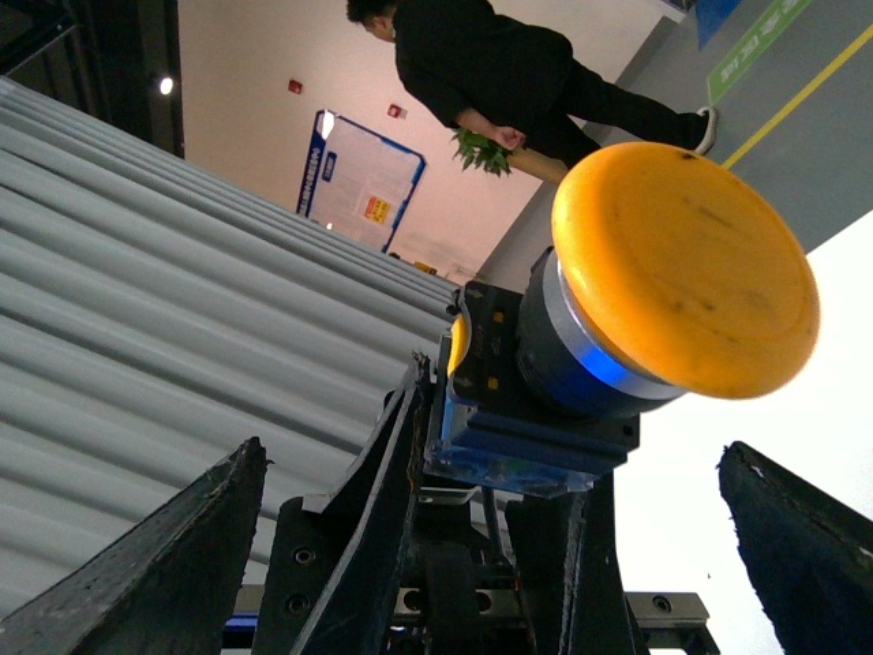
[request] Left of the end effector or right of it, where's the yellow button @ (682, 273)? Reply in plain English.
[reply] In this image, the yellow button @ (682, 273) sits on the gripper's right.
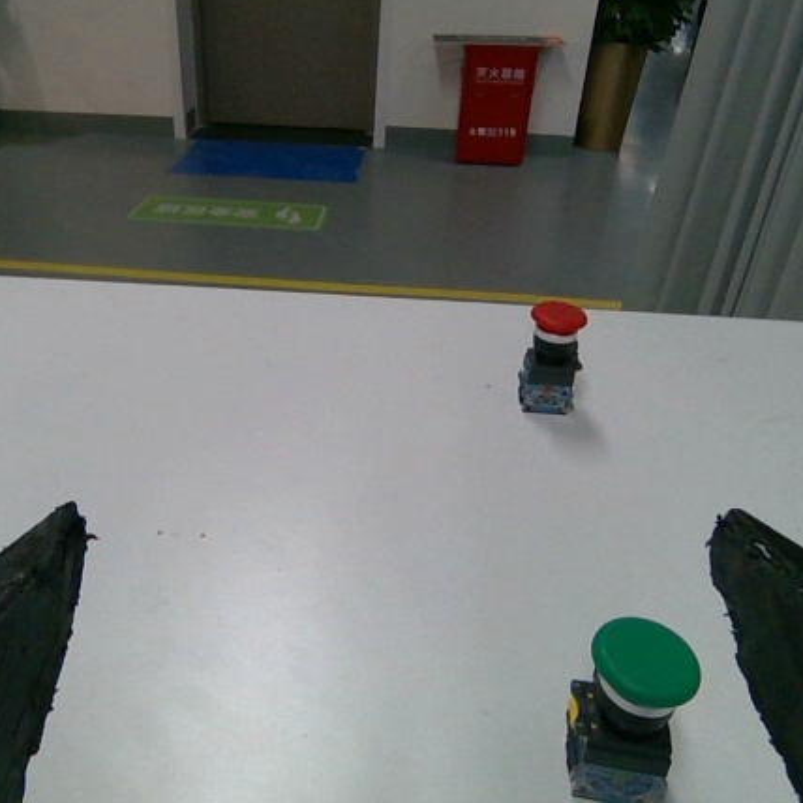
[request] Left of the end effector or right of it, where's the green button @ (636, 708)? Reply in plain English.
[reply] In this image, the green button @ (636, 708) sits on the gripper's right.
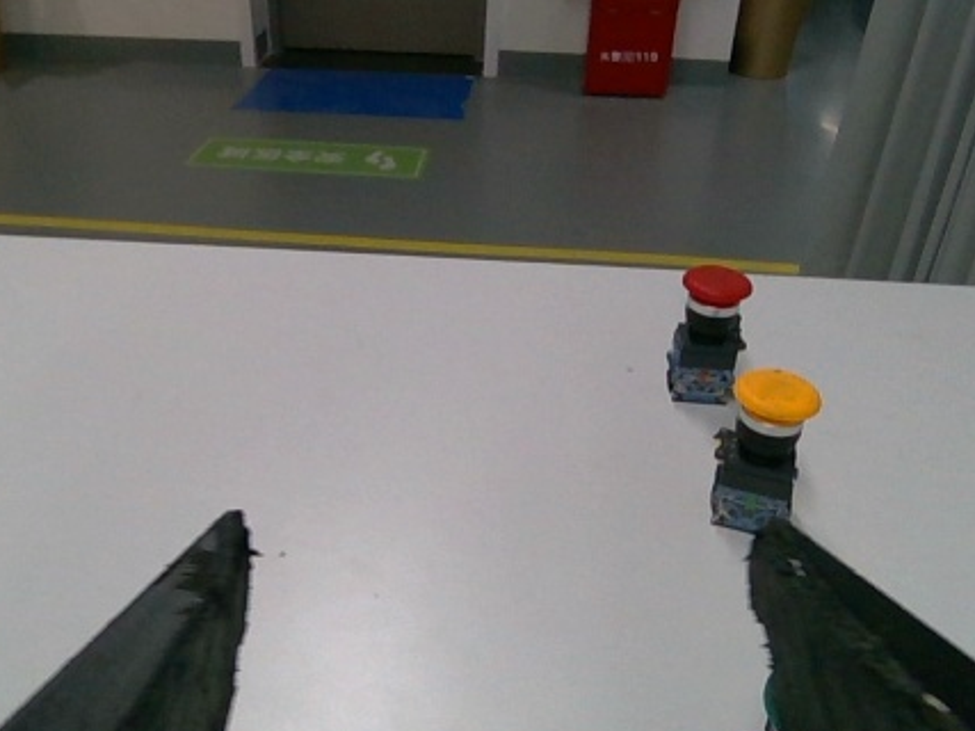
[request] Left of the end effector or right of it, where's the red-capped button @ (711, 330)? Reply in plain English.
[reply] In this image, the red-capped button @ (711, 330) sits on the gripper's right.
